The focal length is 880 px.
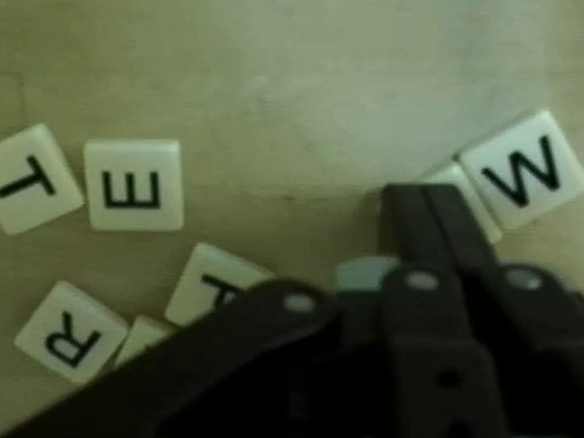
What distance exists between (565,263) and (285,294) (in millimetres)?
82

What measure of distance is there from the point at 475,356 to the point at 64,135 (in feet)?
0.33

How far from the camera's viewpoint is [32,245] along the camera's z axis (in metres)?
0.18

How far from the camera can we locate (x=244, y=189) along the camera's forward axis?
0.577 ft

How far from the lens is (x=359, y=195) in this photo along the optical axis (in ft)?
0.58

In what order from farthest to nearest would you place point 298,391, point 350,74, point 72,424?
point 350,74 → point 298,391 → point 72,424

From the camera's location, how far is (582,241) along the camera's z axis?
0.585 feet

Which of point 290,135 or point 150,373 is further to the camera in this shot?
point 290,135

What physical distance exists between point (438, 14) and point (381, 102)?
1.9cm

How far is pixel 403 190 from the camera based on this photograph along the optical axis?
163 mm

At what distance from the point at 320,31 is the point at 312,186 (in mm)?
31

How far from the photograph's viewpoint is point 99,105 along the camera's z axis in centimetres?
16.9

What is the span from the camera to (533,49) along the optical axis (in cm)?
16.2

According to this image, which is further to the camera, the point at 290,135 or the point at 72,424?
the point at 290,135

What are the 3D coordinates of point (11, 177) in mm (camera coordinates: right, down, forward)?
(-57, -8, 174)

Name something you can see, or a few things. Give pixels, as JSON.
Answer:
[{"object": "pale tile", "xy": [480, 207]}]

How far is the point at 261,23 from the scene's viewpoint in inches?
6.33

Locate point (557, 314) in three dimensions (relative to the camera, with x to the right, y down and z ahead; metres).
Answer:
(0.035, 0.013, 0.121)
